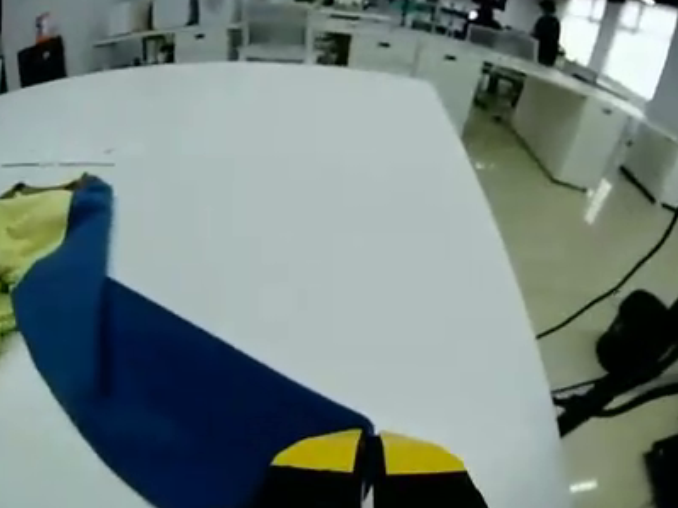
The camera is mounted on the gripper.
- the point at column 466, row 90 further from lens than the point at column 323, row 82
= yep
- For the point at column 143, row 2 and the point at column 96, row 136, whose distance to the camera is larger?
= point at column 143, row 2
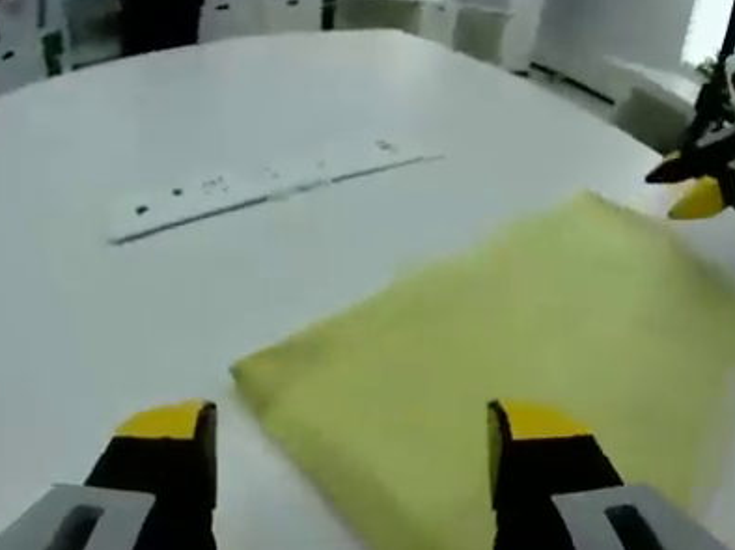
- the point at column 482, row 295 further from lens than the point at column 295, row 157
= nope
- For the point at column 96, row 412 and the point at column 142, row 176, whose distance to the camera is larger?
= point at column 142, row 176
